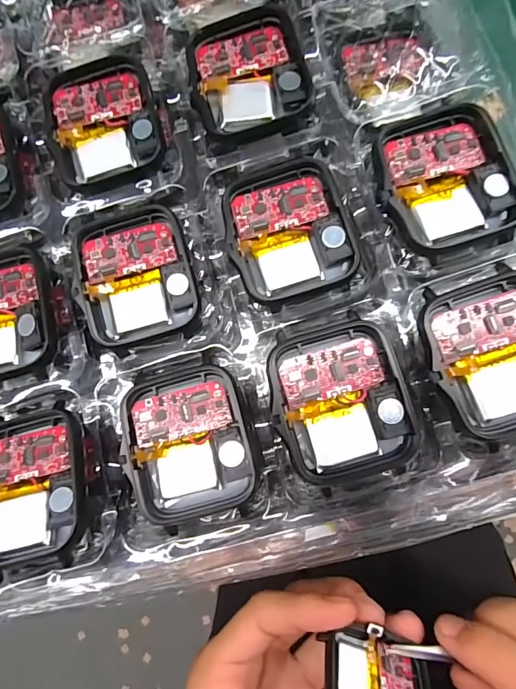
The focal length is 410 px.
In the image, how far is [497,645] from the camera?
0.505 feet

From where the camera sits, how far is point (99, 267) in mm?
137

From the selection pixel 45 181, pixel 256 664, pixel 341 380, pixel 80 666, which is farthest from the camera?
pixel 80 666

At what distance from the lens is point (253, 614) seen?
0.183 metres

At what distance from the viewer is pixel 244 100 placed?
141 mm

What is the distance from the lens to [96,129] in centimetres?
14.4

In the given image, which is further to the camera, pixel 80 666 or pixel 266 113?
pixel 80 666

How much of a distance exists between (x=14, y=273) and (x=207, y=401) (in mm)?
80

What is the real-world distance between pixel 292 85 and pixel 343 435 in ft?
0.371

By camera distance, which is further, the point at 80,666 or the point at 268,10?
the point at 80,666

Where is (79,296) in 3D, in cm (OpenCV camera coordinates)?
(-5.8, -1.5, 13.3)

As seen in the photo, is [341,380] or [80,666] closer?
[341,380]

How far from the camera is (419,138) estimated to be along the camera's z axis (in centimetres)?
13.0

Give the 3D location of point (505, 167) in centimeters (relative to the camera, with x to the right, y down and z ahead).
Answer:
(7.5, -5.3, 12.6)

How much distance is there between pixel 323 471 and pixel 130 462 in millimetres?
57

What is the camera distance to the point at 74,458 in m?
0.126

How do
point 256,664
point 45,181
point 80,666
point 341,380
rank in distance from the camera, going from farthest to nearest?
point 80,666 > point 256,664 > point 45,181 > point 341,380

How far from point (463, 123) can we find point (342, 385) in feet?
0.299

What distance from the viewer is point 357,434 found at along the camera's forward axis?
0.121m

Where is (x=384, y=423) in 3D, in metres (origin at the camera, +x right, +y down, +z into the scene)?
(0.036, 0.023, 0.120)

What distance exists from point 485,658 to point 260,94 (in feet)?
0.716

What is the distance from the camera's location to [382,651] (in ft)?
0.556
